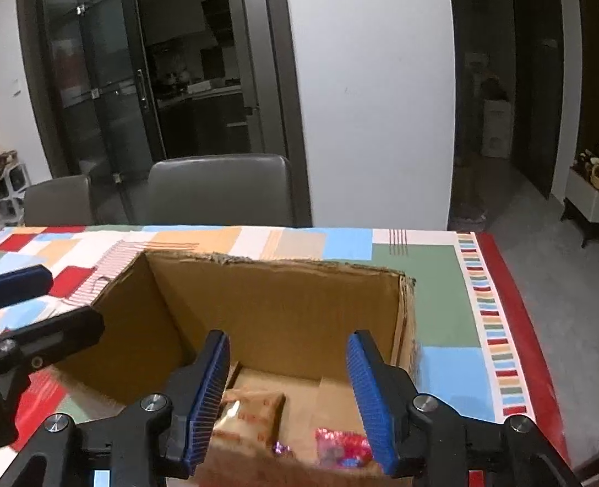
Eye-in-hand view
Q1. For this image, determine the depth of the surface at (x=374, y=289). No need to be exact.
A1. About 24 centimeters.

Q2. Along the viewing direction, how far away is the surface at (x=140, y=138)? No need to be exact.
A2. About 156 centimeters.

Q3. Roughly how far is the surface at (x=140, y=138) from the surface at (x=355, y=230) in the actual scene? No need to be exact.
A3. About 144 centimeters.

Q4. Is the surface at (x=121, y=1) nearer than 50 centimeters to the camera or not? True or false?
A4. False.

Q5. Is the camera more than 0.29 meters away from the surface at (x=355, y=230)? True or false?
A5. True.

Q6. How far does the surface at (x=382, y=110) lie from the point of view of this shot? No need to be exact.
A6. About 117 centimeters.

